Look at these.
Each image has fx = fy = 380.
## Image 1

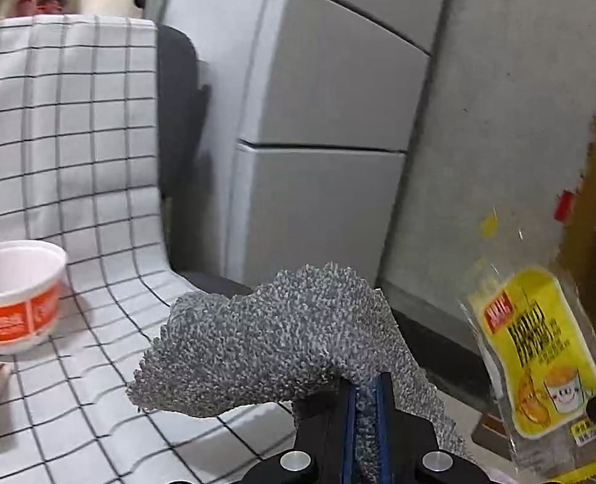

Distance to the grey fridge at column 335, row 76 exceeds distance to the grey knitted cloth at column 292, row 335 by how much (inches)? 19.6 inches
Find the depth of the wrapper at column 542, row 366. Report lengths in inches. 8.4 inches
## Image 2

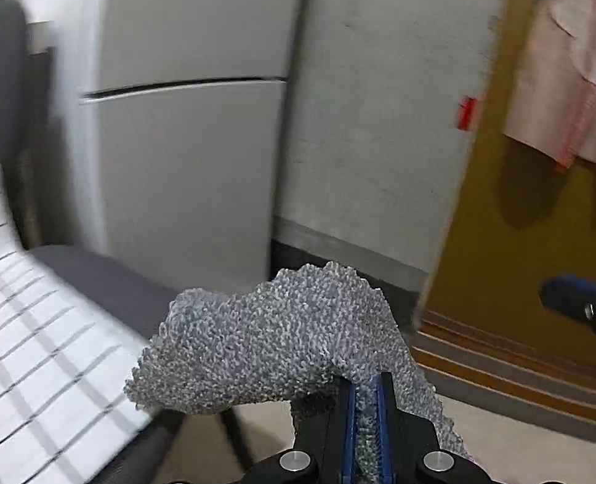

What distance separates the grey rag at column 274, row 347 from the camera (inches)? 4.7 inches
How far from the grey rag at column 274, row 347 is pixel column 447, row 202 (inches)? 31.9 inches
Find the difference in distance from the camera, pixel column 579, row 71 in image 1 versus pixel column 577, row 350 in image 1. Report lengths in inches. 18.1 inches
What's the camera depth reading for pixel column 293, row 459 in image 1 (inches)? 2.9 inches
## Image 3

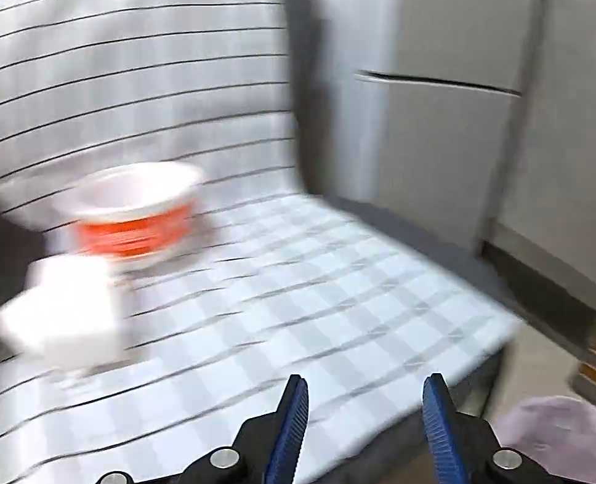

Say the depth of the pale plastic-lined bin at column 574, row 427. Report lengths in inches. 15.6 inches
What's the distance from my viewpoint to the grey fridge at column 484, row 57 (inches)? 24.7 inches
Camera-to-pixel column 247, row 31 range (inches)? 16.9 inches
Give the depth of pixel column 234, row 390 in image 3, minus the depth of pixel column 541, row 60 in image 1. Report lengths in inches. -19.1 inches
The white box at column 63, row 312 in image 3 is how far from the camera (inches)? 8.7 inches
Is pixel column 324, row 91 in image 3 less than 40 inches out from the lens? Yes
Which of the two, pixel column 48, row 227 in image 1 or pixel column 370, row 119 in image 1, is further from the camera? Pixel column 370, row 119 in image 1
